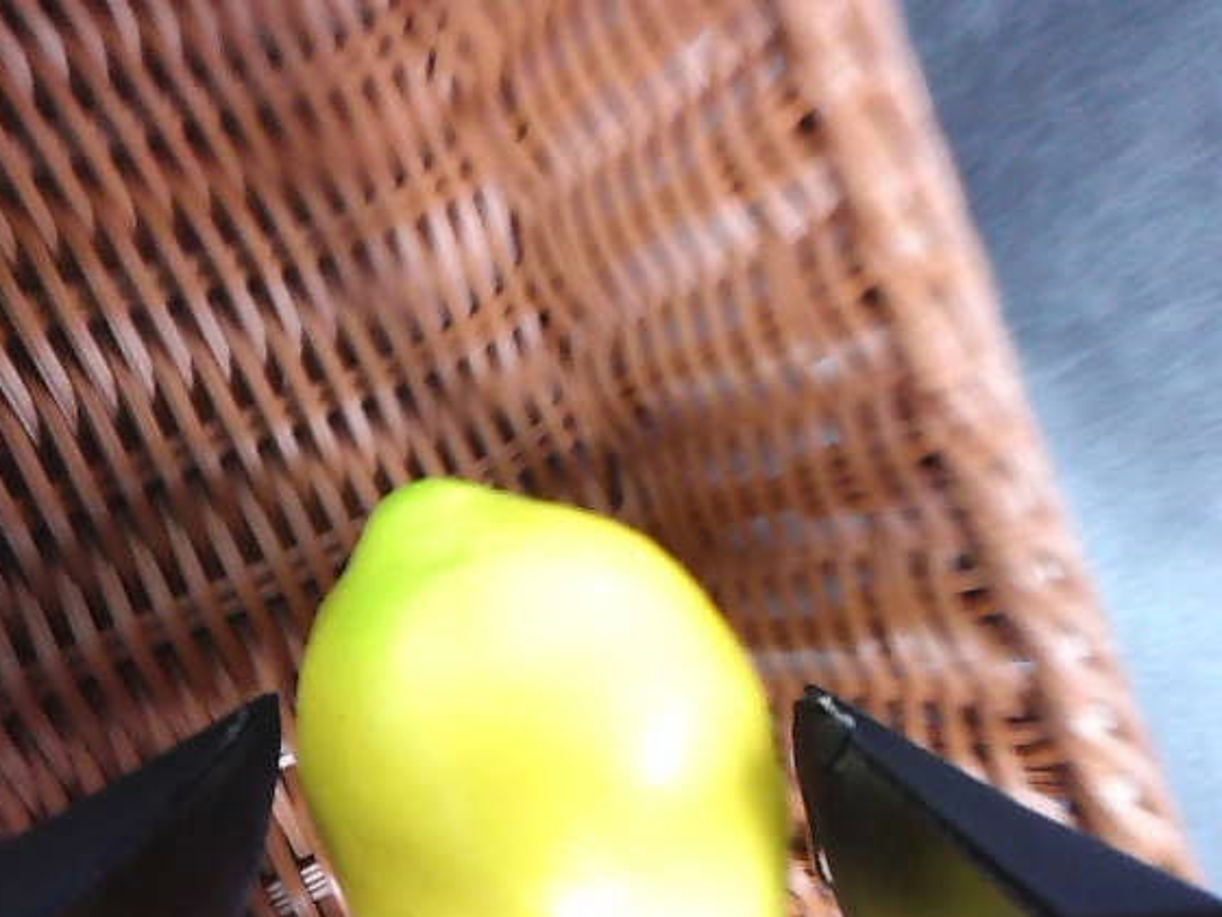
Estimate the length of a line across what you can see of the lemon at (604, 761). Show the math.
Real size ~ 5.6 cm
Edges: (301, 761), (780, 761)
Apparent size = 780 - 301 = 479 px
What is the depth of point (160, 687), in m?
0.142
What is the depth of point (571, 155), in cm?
14.4
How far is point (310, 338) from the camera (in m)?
0.149
